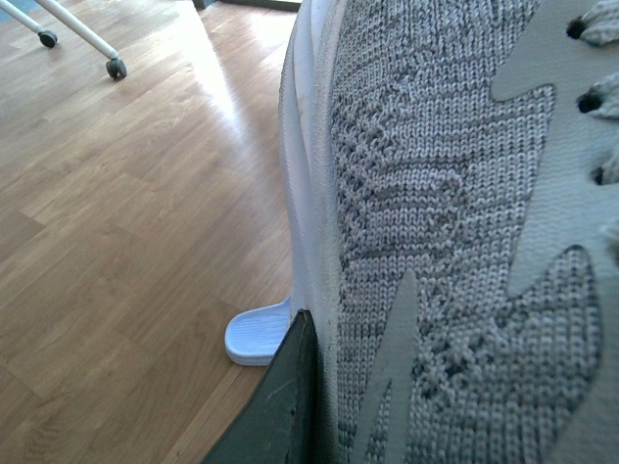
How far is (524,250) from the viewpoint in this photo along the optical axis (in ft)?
0.204

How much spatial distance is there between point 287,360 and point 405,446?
27 millimetres

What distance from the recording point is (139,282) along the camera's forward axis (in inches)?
27.03

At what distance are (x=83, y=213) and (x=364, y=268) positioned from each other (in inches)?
35.14

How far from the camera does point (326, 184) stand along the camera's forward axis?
0.093 metres

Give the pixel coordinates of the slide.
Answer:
(258, 335)

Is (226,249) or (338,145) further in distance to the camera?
(226,249)

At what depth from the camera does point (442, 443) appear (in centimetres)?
6.0

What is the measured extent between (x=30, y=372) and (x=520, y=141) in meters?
0.751

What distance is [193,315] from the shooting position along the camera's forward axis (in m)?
0.630

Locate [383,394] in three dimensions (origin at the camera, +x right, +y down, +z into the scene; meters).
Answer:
(0.013, 0.028, 0.067)

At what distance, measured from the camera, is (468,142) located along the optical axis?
0.072 meters

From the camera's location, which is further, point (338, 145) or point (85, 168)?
point (85, 168)

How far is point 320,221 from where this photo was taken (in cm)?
9.2

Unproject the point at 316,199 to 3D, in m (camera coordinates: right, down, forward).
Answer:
(0.002, -0.008, 0.096)

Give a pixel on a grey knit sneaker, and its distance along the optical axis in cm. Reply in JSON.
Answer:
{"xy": [448, 243], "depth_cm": 6.8}

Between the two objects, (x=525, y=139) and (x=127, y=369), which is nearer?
(x=525, y=139)

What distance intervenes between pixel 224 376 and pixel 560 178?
565mm

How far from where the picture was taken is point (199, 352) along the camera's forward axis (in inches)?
23.13
